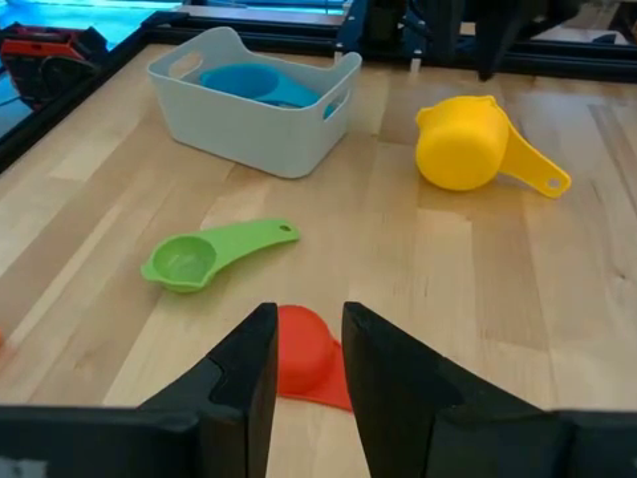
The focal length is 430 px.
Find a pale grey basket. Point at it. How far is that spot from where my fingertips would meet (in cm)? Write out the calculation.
Where the fingertips would meet: pixel (307, 318), depth ≈ 11.0 cm
Pale grey basket: pixel (274, 138), depth ≈ 39.9 cm
Ahead = object depth − fingertip depth = 39.9 − 11.0 = 28.9 cm
Right of the fingertips ≈ -0.5 cm
Down from the fingertips ≈ -11.6 cm
Total distance = √(ahead² + right² + down²) = √(28.9² + (-0.5)² + (-11.6)²) = 31.1 cm
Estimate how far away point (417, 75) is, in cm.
57.7
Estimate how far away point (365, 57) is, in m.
0.60
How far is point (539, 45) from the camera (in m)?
0.58
